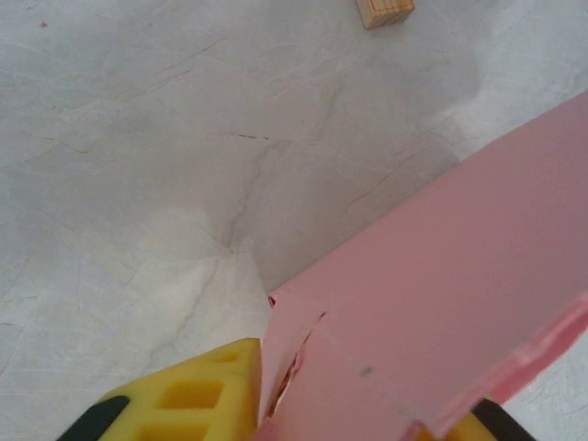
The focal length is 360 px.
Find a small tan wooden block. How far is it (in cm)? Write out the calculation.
Position in the image: (378, 13)
Edges: (361, 14), (408, 14)
Apparent size = 408 − 361 = 47 px
True size ≈ 3.0 cm
Distance = focal length × true size / apparent size = 360 × 3.0 / 47 = 23.0 cm
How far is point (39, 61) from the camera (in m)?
0.199
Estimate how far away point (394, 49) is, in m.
0.234
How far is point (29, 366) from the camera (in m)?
0.186
